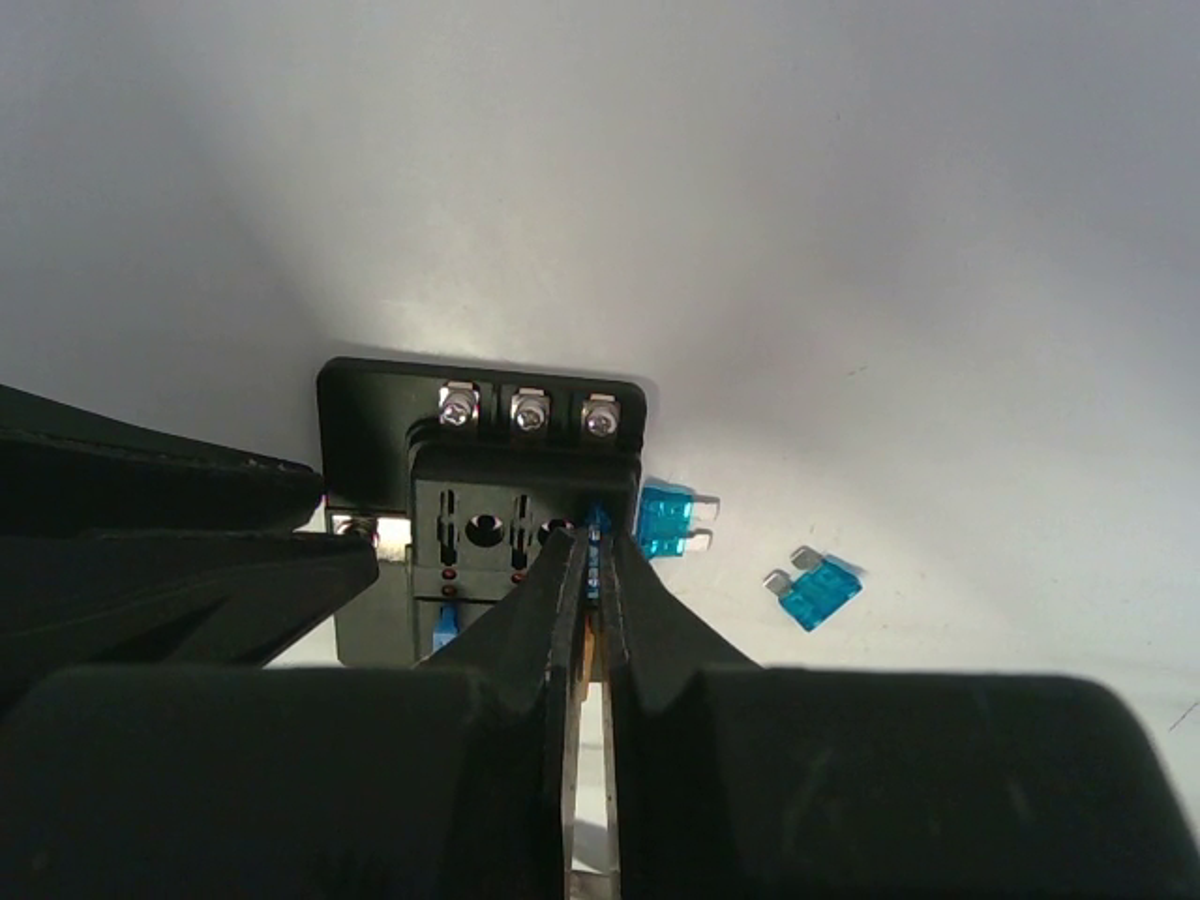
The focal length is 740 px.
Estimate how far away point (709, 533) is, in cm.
17.9
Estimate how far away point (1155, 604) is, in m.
0.193
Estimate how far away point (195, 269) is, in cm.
14.5
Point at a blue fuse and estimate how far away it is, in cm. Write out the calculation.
Location: (822, 589)
Opposite edges: (791, 561), (837, 610)
Apparent size = sqrt((837 - 791)**2 + (610 - 561)**2) = 67 px
Real size ~ 1.7 cm
Depth = focal length * real size / apparent size = 740 * 1.7 / 67 = 18.8 cm
